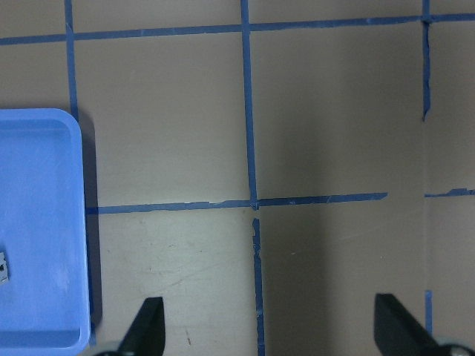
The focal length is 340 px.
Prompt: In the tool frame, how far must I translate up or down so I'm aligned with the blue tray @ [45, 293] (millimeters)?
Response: 141 millimeters down.

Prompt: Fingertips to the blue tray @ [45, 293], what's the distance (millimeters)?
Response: 447 millimeters.

